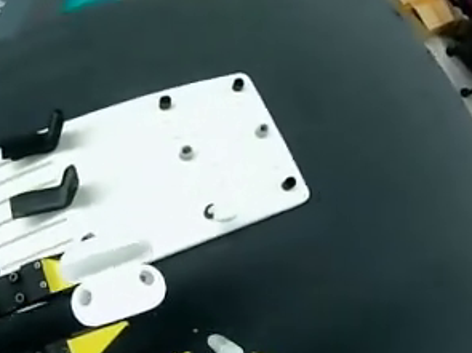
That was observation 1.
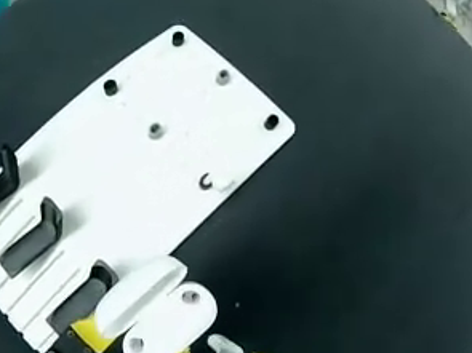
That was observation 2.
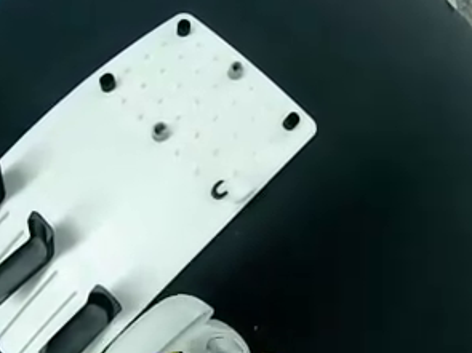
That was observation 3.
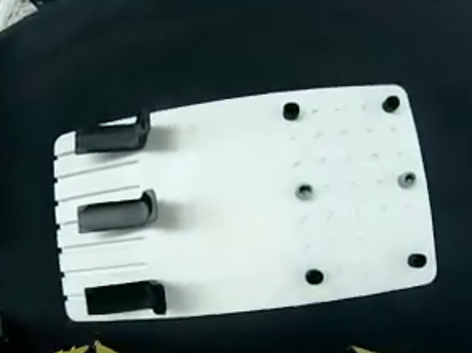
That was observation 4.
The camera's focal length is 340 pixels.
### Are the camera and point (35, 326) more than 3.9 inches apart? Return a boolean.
true

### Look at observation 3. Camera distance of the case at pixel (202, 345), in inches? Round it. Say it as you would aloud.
four inches

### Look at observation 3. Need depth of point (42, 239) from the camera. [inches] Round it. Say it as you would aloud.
seven inches

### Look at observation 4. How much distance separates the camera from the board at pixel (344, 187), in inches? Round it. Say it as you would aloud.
nine inches

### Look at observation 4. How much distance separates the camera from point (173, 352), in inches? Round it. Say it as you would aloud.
nine inches

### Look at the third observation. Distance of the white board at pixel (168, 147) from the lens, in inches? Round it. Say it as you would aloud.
ten inches

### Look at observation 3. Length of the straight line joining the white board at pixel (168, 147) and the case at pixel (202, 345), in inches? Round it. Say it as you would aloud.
six inches

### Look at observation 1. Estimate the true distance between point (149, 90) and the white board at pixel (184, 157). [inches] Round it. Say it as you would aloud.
four inches

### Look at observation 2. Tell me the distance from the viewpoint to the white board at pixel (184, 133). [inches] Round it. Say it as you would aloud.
eleven inches

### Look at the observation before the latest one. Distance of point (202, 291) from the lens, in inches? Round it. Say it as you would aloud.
nine inches

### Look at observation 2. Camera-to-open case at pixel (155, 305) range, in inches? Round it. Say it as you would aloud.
five inches

